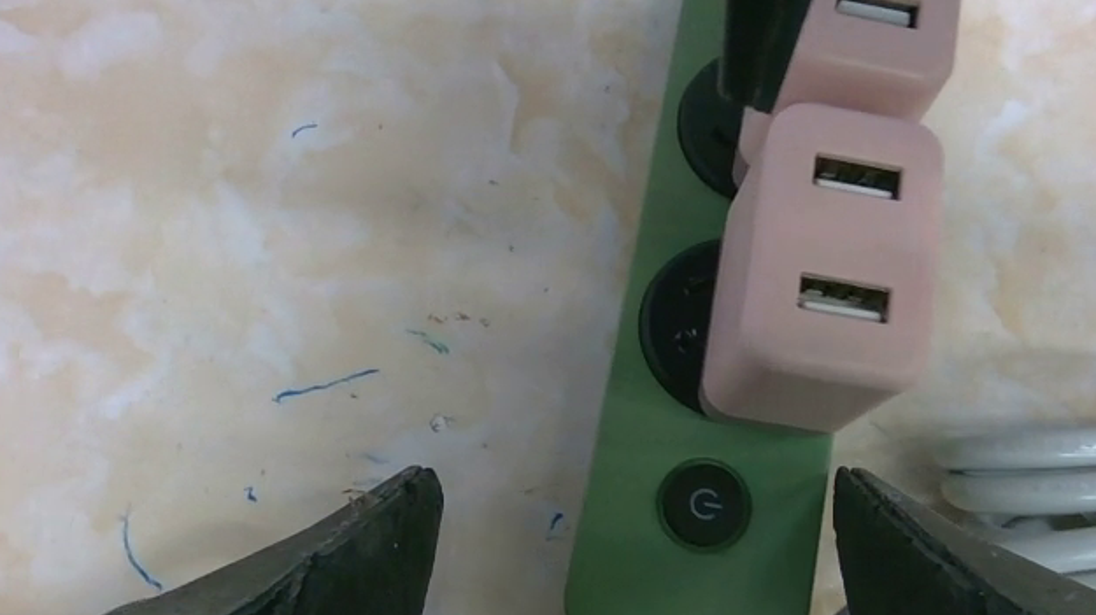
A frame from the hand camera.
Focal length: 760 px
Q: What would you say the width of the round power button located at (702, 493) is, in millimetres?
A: 17 mm
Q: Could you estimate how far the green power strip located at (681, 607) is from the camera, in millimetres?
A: 138 mm
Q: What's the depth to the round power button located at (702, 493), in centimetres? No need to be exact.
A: 14 cm
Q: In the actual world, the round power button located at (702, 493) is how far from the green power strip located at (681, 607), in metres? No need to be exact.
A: 0.02 m
